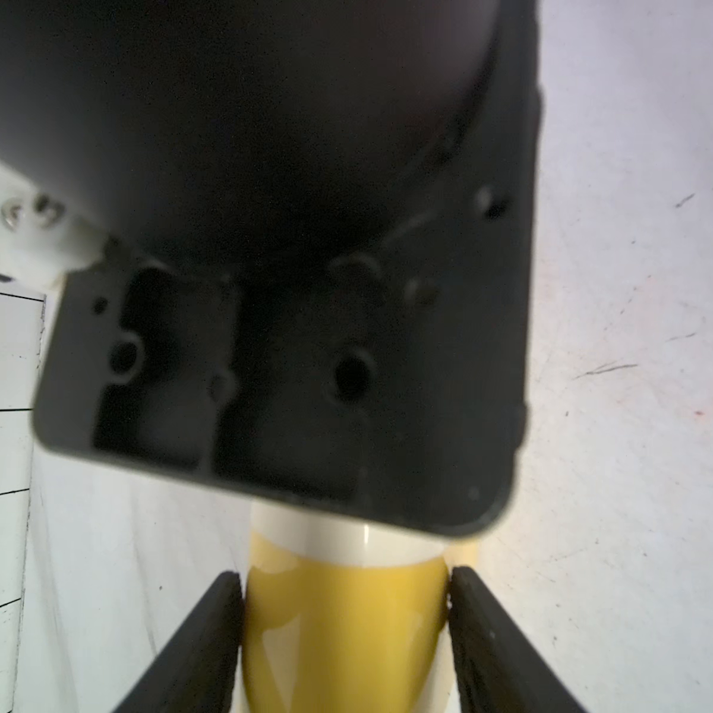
> How far do the fingertips need to slide left or right to match up with the yellow pencil sharpener? I need it in cm.
0.4 cm to the right
